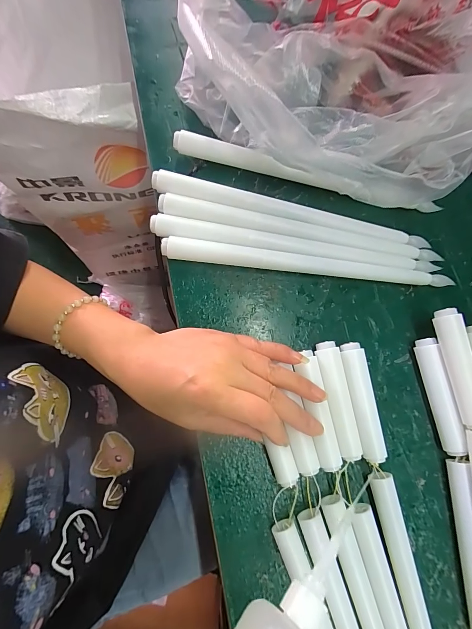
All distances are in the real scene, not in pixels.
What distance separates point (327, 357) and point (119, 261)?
769 mm

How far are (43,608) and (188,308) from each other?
9.56 inches

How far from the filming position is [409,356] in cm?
25.4

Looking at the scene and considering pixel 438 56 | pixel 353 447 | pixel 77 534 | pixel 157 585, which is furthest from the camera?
pixel 157 585

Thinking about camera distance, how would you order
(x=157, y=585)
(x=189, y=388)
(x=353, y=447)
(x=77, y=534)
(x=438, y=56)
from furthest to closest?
(x=157, y=585), (x=77, y=534), (x=438, y=56), (x=353, y=447), (x=189, y=388)

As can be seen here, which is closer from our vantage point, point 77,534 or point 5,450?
point 5,450

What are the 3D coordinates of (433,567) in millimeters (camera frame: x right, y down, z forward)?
(142, 182, 217)

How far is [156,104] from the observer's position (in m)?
0.319

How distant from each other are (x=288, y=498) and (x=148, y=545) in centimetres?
25.7

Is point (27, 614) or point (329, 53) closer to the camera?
point (27, 614)

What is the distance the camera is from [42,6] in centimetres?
45.6

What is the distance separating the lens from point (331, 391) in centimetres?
23.5

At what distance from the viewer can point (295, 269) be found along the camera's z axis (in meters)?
0.266

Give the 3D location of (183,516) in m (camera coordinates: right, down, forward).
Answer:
(-0.068, 0.264, 0.395)

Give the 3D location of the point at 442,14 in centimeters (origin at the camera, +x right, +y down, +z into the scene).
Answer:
(16.3, -23.7, 23.8)

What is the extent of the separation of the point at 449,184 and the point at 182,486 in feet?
1.490

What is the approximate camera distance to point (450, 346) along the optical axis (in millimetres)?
230

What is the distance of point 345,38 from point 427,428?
13.36 inches

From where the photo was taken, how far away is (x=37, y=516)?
0.782 ft

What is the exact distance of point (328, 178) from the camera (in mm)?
265

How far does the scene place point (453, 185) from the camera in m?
0.224

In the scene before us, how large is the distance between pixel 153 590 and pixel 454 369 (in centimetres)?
43.3

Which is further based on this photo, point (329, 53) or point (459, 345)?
point (329, 53)
